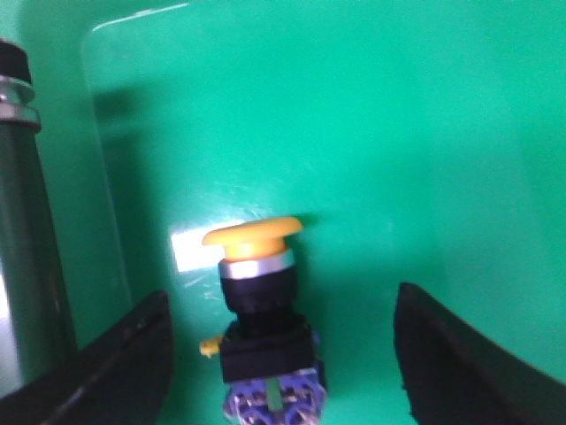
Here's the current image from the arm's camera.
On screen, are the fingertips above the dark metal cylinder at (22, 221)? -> No
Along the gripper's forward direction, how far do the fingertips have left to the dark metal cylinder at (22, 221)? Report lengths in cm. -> 1.8 cm
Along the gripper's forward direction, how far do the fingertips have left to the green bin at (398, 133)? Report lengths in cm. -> 8.9 cm
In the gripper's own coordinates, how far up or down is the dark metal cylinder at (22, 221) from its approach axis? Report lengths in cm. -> Up: 2.1 cm
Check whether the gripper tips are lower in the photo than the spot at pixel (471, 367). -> No
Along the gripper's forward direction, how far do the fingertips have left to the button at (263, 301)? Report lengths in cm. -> 3.4 cm
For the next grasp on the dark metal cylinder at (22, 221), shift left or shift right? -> Left
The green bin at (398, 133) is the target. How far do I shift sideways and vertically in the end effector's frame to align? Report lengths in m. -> Right: 0.047 m, then up: 0.033 m
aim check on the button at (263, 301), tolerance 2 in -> Yes
